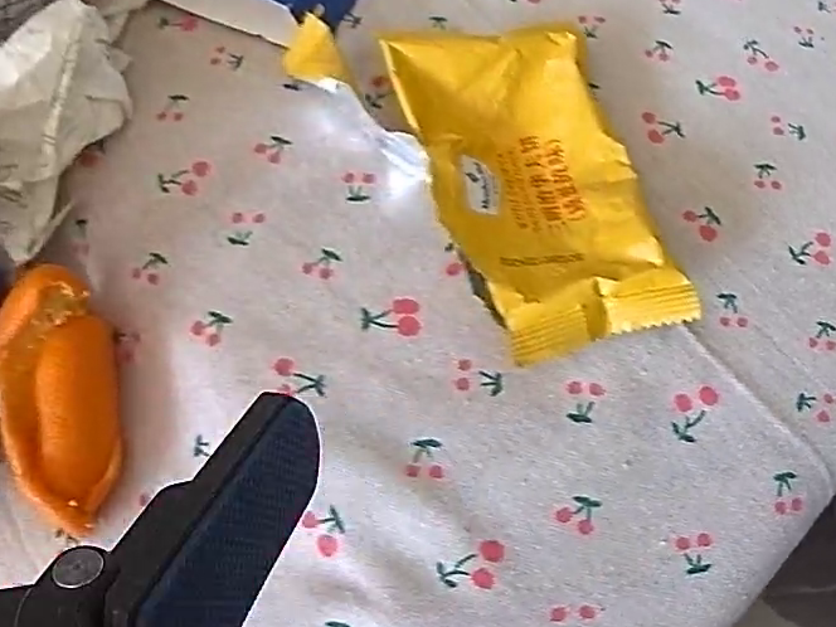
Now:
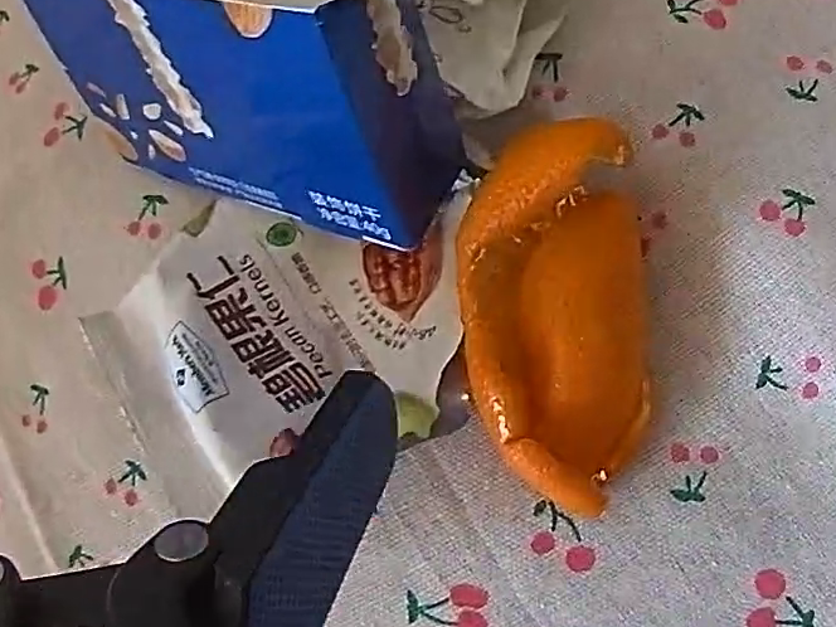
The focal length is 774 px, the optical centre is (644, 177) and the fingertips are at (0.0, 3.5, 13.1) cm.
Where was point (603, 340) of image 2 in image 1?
[75, 416]
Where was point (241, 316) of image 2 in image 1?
out of view
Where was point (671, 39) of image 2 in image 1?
[155, 205]
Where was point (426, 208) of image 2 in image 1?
out of view
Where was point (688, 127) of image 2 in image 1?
[154, 269]
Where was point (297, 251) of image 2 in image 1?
out of view
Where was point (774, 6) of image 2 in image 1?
[233, 174]
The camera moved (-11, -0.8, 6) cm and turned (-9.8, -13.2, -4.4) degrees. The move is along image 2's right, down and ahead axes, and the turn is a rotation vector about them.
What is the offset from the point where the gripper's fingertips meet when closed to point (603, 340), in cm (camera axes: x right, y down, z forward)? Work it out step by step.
In image 1: (75, 416)
Lens distortion: too large to triangulate
Depth by eye ≈ 14.1 cm
Right of the camera = (x - centre x) × depth / focal length = (603 - 644) × 14.1 / 774 = -0.7 cm
Down from the camera = (y - centre y) × depth / focal length = (340 - 177) × 14.1 / 774 = 3.0 cm
From the fingertips = (right, down, depth) - fingertips = (-0.7, 3.0, 14.1) - (0.0, 3.5, 13.1) = (-0.7, -0.5, 1.0) cm
Between the fingers? maybe
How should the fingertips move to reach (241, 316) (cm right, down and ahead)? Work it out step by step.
In image 1: out of view, so can't triangulate
Depth by eye ≈ 13.9 cm
Right of the camera ≈ -8.1 cm
Down from the camera ≈ 2.8 cm
From the fingertips = (right, down, depth) - fingertips = (-8.1, 2.8, 13.9) - (0.0, 3.5, 13.1) = (-8.1, -0.7, 0.8) cm
Between the fingers? no
